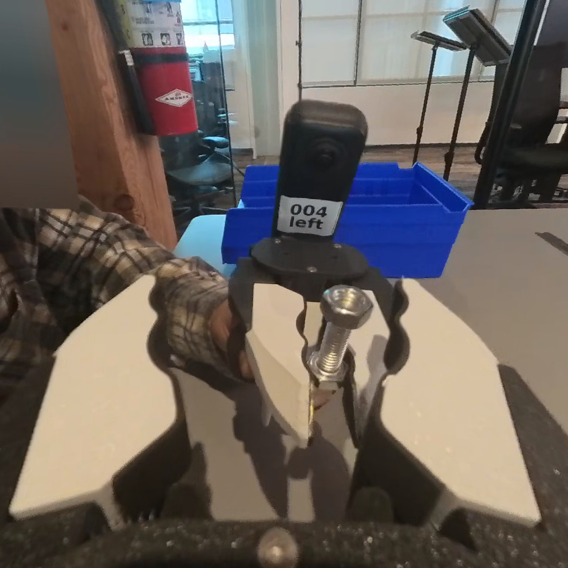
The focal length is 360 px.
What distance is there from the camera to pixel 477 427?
71 mm

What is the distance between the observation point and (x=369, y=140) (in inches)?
195.73

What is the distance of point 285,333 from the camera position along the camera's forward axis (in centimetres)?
16.3

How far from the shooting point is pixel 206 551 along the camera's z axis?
4.7cm

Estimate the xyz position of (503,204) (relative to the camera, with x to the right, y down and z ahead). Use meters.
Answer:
(1.472, -0.515, 2.495)

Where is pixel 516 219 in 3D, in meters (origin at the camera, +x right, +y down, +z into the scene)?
(0.410, -0.110, 0.654)

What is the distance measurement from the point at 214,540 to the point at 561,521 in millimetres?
54

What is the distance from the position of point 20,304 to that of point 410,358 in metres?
0.32

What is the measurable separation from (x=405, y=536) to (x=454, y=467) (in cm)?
1.9

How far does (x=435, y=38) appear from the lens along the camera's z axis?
2.26m

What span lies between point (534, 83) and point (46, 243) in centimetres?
287.3

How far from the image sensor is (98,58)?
0.60 meters

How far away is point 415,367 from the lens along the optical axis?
0.280ft

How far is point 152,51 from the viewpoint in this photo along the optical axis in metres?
0.62

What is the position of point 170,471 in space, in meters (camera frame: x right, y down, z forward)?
(-0.022, 0.037, 0.069)

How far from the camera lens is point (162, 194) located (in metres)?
0.82

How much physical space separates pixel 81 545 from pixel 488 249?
60.7 centimetres
